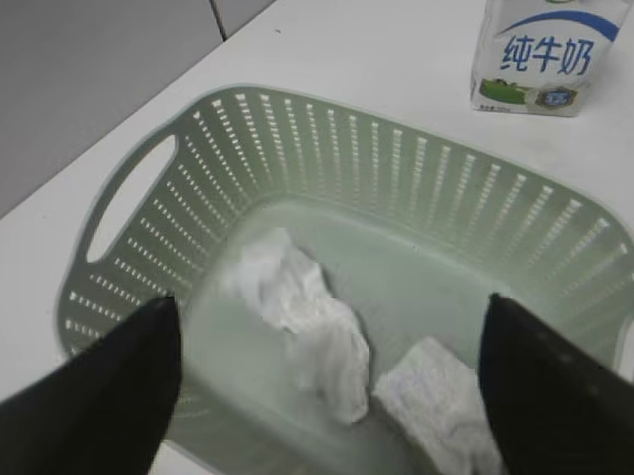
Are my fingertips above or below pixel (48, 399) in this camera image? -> above
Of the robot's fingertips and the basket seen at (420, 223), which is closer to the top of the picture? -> the basket seen at (420, 223)
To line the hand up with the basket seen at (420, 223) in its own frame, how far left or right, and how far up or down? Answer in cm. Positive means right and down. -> +5.3, +4.7
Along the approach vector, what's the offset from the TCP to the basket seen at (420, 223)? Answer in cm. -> 17.3
